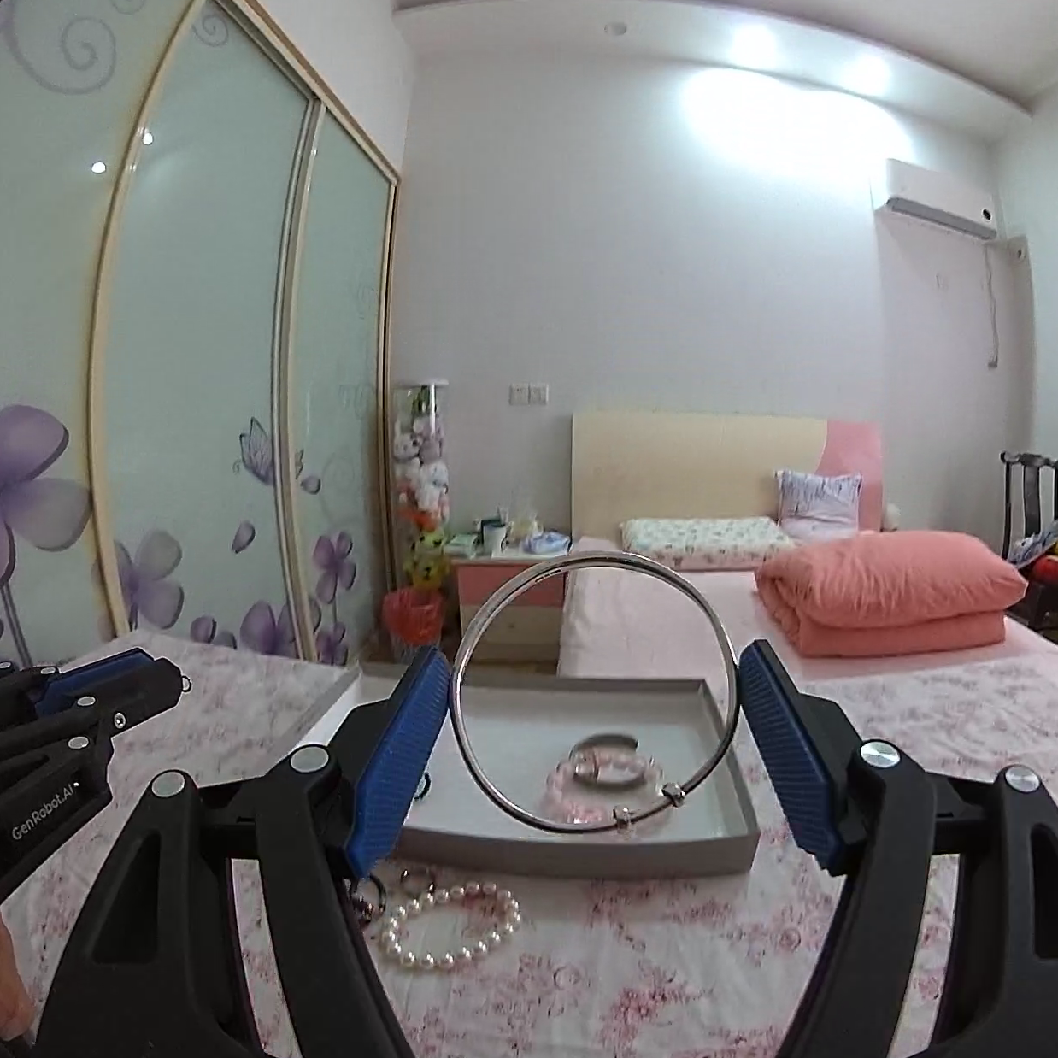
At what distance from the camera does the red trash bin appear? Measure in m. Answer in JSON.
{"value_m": 1.993}
